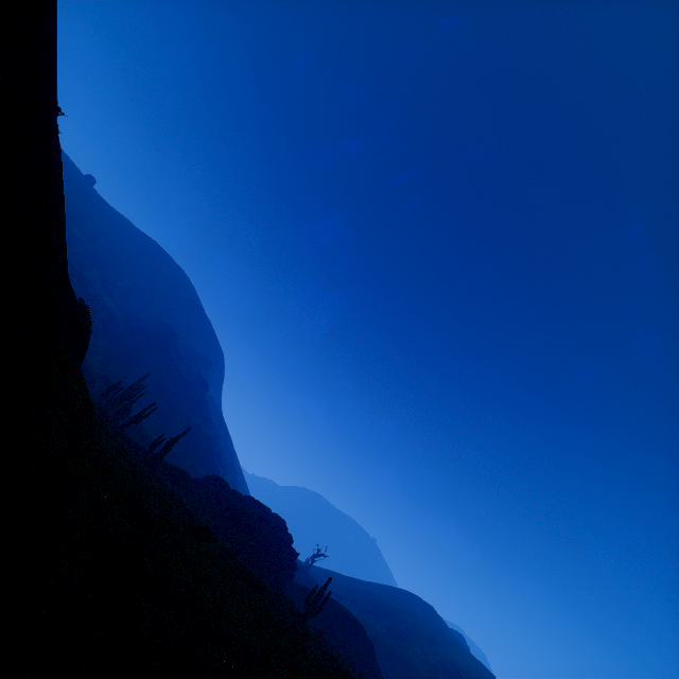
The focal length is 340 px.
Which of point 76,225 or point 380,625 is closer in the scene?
point 380,625

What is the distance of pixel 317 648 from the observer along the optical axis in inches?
648

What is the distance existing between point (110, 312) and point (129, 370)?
55.4 ft

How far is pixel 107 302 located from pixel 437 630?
330 feet

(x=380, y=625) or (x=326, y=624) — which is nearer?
(x=326, y=624)

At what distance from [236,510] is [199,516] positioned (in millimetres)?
6590

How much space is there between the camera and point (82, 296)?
213 ft

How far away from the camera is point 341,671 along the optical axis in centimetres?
1703

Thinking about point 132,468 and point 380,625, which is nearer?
point 132,468

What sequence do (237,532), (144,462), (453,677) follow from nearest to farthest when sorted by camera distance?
(144,462)
(237,532)
(453,677)

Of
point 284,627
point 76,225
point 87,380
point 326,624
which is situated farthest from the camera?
point 76,225

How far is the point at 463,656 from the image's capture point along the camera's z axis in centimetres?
6862

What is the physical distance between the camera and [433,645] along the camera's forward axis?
6612 centimetres

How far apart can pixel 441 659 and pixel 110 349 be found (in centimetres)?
8471

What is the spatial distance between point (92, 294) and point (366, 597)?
86267 millimetres

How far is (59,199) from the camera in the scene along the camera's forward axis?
695cm

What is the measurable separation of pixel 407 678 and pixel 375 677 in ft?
84.2

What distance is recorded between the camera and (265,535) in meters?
32.8

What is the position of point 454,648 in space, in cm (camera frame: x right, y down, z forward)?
(2352, 6320, 6938)

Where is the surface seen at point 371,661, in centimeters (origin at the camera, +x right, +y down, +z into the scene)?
(359, 3568, 3762)

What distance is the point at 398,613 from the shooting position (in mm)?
70875

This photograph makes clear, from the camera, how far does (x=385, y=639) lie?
197 feet

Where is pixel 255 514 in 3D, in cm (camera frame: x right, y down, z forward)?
(-840, 1738, 3381)
